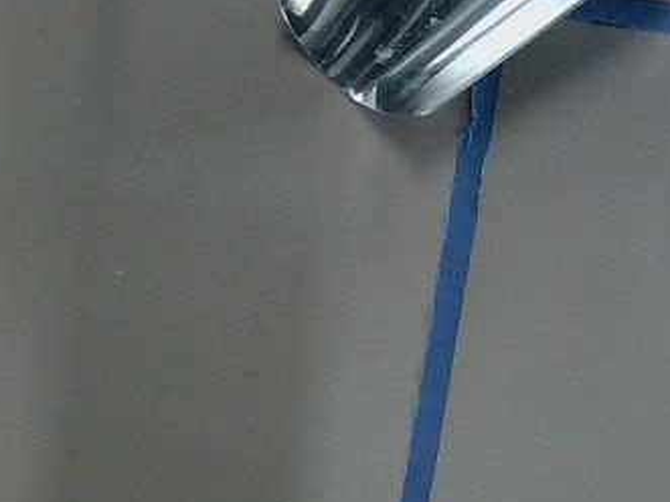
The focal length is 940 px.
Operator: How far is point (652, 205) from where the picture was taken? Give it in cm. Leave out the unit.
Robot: 30.4
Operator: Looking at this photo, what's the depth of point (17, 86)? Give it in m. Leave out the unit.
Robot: 0.328
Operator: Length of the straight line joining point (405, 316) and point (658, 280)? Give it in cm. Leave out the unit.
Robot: 8.6
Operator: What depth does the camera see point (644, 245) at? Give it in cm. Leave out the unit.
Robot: 30.5
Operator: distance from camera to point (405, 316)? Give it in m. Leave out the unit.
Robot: 0.317
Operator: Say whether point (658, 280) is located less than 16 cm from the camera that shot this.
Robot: no
